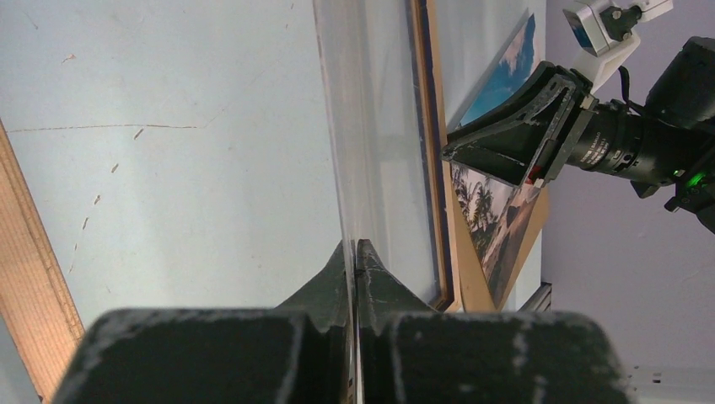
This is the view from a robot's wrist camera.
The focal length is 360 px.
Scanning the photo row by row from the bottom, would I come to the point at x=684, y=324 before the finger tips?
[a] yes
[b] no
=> [a] yes
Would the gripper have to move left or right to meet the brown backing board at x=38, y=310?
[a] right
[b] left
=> [b] left
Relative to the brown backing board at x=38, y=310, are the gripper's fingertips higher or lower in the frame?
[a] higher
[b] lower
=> [a] higher
